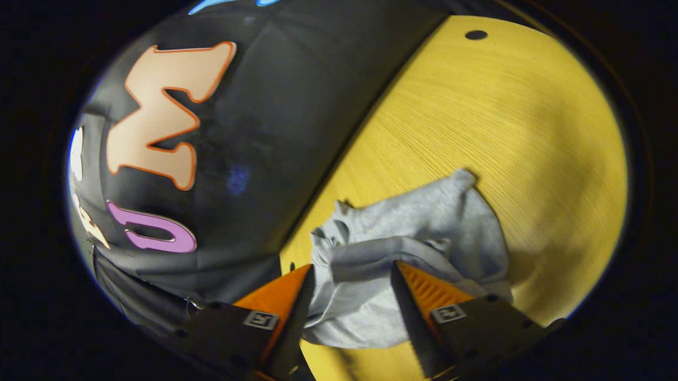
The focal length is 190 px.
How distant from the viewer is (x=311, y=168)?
0.418 m

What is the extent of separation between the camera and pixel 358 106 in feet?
1.145

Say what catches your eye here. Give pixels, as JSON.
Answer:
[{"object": "sleeve", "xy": [383, 249]}]

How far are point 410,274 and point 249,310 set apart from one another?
10.3 cm

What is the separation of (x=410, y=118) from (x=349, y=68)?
14.8 cm

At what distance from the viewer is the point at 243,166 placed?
0.353 meters

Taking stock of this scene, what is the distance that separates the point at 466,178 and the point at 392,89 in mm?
294

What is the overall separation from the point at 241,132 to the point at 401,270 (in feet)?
1.139

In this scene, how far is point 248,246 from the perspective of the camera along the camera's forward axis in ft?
1.753

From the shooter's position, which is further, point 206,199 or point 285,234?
point 285,234

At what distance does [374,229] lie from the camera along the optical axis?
0.263 metres

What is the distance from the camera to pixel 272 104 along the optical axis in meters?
0.279

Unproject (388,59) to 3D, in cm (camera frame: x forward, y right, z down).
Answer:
(26.8, 9.1, -29.0)

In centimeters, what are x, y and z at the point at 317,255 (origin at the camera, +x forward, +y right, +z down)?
(36.5, -4.5, 15.1)

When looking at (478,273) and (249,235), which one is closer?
(478,273)

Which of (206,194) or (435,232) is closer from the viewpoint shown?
(435,232)

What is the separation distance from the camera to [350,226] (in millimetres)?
309

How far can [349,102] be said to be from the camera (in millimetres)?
327
